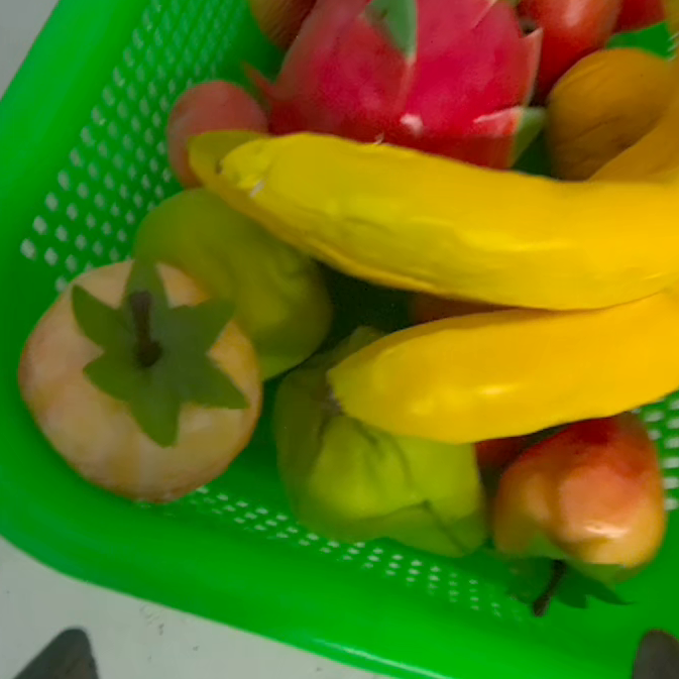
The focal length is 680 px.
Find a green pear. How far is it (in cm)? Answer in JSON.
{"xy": [365, 470], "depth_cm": 20.6}
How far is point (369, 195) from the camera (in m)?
0.168
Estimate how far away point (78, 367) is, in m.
0.157
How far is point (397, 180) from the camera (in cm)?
17.0
